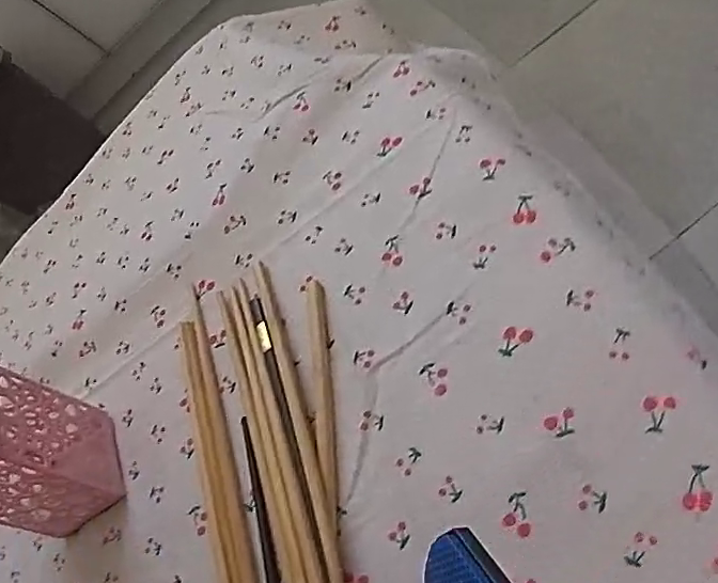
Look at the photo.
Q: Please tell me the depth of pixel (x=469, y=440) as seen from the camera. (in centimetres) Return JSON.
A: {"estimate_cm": 27.9}
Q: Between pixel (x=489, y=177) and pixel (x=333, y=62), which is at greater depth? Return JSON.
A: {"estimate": "pixel (x=333, y=62)"}
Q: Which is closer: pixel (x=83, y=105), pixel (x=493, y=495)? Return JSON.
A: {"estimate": "pixel (x=493, y=495)"}
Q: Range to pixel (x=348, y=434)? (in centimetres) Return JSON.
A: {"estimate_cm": 31.2}
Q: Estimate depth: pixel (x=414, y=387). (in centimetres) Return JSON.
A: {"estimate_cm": 30.6}
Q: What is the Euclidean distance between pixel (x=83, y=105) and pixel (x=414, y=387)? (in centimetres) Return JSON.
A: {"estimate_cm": 117.9}
